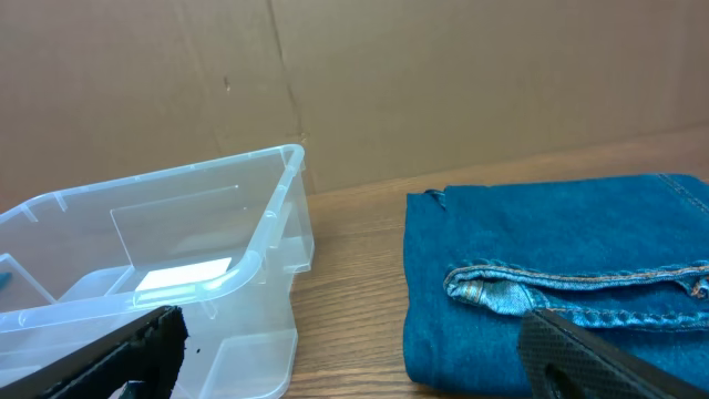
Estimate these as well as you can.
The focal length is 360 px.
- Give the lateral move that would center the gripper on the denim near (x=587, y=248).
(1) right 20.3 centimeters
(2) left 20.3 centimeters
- 1
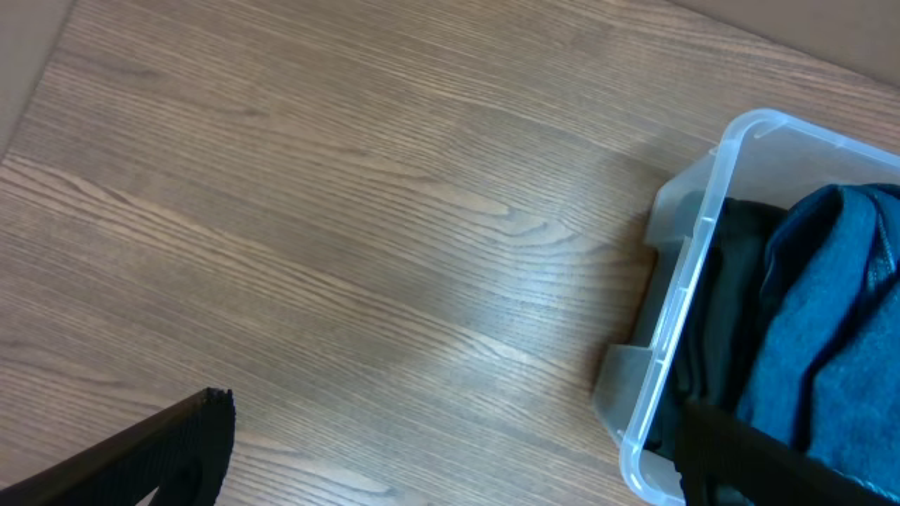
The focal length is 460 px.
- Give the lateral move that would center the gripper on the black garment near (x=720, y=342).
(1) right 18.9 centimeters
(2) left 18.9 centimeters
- 1
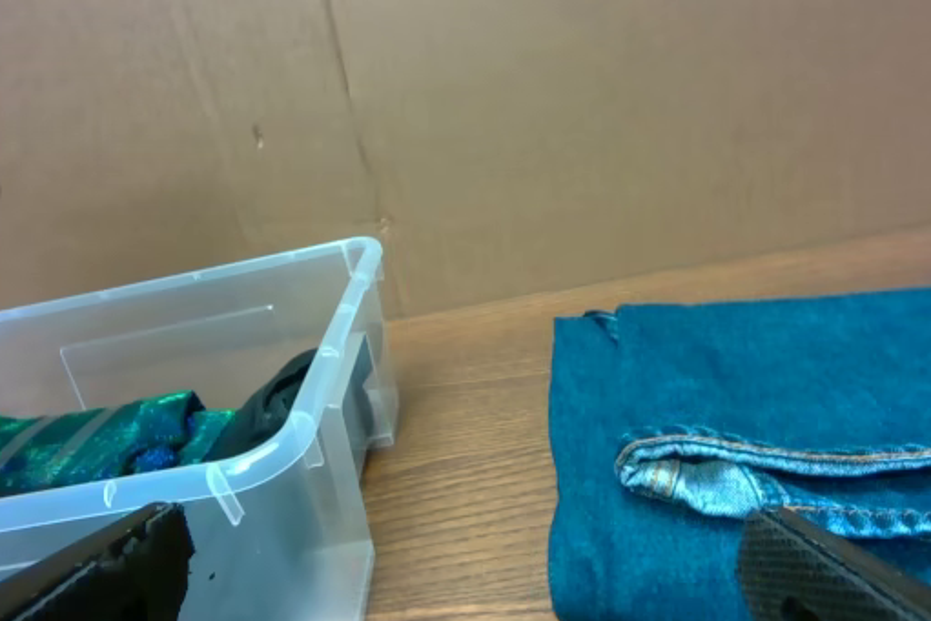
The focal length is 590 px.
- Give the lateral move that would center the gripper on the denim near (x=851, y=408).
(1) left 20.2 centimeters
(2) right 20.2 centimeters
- 2
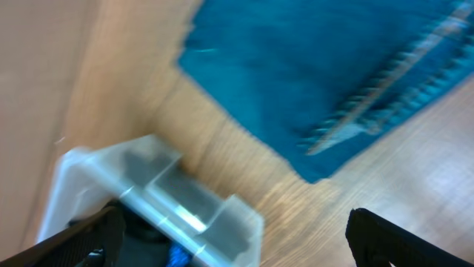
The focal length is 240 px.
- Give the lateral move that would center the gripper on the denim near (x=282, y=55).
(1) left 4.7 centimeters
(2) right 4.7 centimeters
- 2
